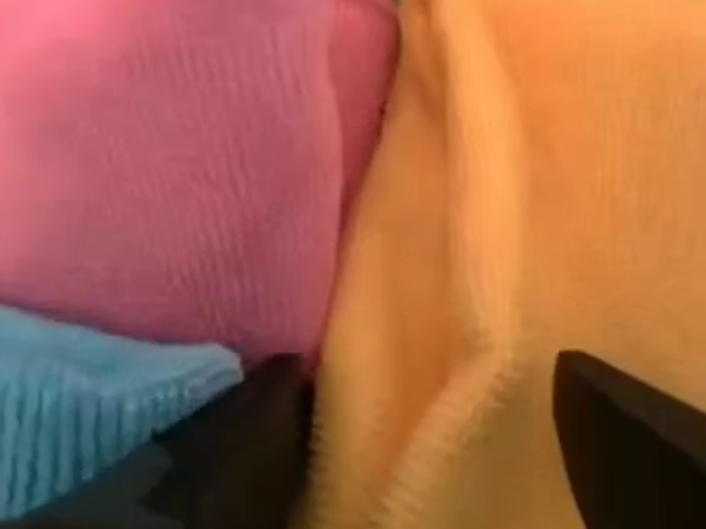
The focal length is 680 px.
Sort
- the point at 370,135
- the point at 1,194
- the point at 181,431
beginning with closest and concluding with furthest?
the point at 181,431, the point at 1,194, the point at 370,135

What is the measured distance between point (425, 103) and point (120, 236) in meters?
0.06

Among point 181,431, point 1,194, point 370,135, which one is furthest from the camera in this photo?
point 370,135

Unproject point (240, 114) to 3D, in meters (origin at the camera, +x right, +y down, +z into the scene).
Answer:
(-0.016, -0.021, 0.097)

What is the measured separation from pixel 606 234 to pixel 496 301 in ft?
0.08

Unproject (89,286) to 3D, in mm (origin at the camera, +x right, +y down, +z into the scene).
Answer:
(-36, 3, 94)

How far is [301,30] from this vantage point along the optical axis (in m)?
0.10

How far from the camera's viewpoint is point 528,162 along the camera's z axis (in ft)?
0.37

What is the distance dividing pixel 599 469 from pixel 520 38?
73 mm

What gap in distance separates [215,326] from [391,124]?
0.05 metres

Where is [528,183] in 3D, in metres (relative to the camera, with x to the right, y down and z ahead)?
(0.029, -0.014, 0.113)

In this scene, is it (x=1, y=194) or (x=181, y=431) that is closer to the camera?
(x=181, y=431)

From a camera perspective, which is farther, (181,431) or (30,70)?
(30,70)

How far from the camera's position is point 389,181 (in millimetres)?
114

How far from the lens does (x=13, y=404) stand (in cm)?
8.5

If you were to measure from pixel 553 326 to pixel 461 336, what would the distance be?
0.02 m

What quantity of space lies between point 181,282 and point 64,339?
1.7cm

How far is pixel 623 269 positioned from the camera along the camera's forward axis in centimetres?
10.9

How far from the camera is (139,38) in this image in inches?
3.83

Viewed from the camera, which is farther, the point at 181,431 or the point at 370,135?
the point at 370,135

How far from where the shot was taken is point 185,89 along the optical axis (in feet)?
0.32

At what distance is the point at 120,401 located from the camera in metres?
0.08

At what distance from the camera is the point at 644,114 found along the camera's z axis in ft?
0.37
